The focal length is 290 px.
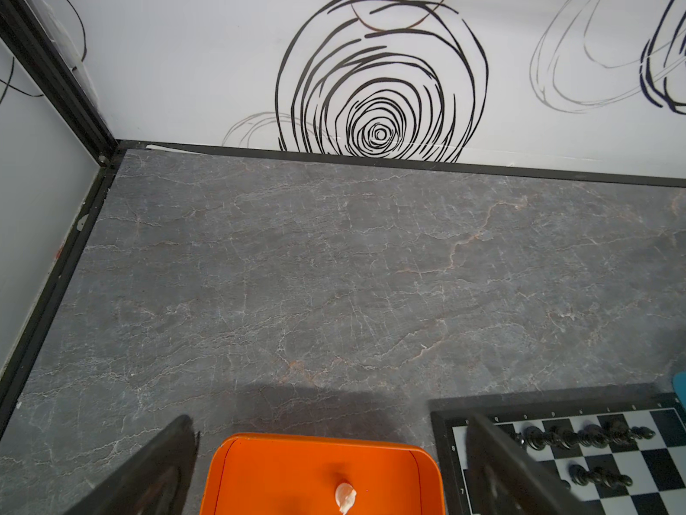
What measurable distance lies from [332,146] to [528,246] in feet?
1.082

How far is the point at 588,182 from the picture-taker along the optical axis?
1.660ft

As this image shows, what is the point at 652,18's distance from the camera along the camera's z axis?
1.192 feet

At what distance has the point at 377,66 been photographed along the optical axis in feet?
1.304

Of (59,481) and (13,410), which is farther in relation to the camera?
(13,410)

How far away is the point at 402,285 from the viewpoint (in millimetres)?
372

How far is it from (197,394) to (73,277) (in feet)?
0.652

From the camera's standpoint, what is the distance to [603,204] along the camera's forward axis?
485 millimetres

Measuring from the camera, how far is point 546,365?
0.346 m

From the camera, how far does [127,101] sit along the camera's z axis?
415 millimetres

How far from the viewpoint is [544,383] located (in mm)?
337

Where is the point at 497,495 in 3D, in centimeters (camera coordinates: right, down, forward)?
(4.1, 5.9, 7.8)

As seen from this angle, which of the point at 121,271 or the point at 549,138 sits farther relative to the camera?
the point at 549,138

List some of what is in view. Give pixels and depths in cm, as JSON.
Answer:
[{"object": "orange tray", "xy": [279, 484], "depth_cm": 25.8}]

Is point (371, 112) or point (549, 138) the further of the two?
point (549, 138)

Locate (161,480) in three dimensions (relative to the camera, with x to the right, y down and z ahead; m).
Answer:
(-0.047, 0.054, 0.073)

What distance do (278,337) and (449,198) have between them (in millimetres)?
316

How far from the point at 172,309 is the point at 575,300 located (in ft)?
1.658
